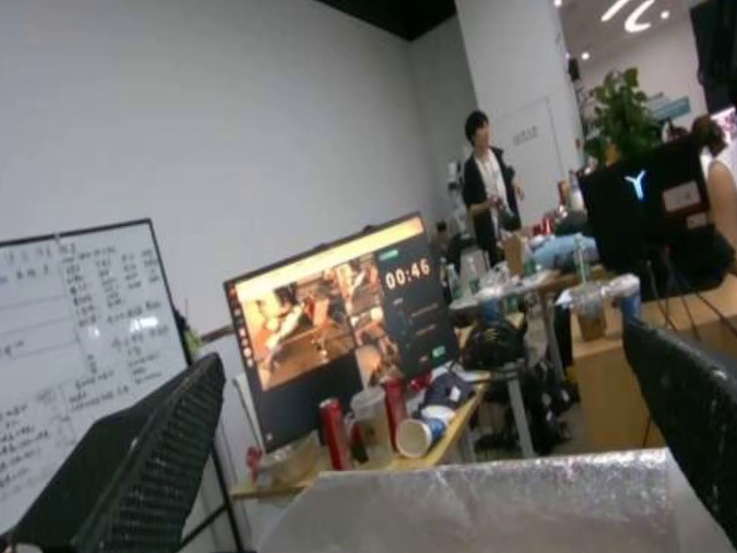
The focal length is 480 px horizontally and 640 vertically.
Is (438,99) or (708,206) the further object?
(438,99)

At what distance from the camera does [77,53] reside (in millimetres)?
2587

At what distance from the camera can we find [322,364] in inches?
50.07

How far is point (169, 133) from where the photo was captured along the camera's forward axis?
2.960 metres

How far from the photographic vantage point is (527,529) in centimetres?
28.1

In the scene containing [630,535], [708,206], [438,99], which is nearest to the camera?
[630,535]

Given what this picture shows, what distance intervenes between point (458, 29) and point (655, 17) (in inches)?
81.96

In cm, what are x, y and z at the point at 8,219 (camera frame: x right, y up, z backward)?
(-159.1, 18.6, -214.9)

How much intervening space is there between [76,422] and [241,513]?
37.99 inches

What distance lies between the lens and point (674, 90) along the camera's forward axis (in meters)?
5.038

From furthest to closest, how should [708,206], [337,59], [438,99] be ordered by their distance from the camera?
1. [438,99]
2. [337,59]
3. [708,206]

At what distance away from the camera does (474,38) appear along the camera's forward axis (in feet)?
17.875

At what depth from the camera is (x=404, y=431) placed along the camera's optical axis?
120.1 centimetres

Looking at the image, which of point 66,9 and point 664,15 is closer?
point 66,9

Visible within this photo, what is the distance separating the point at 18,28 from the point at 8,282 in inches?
39.20

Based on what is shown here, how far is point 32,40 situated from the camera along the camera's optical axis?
2410 mm

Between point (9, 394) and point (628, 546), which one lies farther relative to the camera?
point (9, 394)

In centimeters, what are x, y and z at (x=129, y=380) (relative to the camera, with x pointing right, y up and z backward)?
(-117.7, -38.8, -236.6)

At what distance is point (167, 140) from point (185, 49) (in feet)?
1.873

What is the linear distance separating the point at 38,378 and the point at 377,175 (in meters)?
3.463

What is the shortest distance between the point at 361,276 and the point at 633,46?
518.0cm

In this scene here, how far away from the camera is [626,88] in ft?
15.354

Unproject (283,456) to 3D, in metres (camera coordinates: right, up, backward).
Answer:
(-0.223, -0.359, -1.255)
